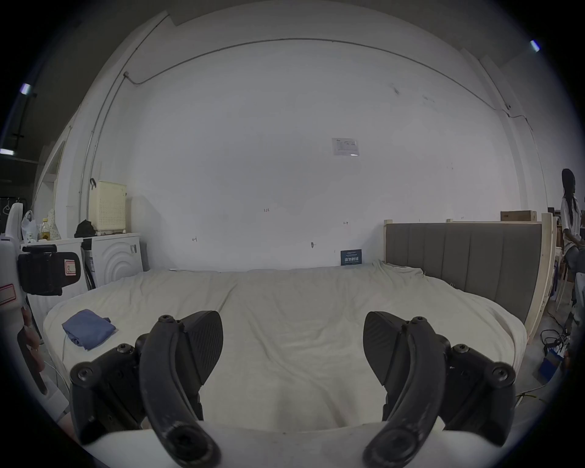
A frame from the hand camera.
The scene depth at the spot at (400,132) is one hundred twenty-seven centimetres.
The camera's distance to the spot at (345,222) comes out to one hundred thirty-one centimetres.
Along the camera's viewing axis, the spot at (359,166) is one hundred twenty-nine centimetres out.
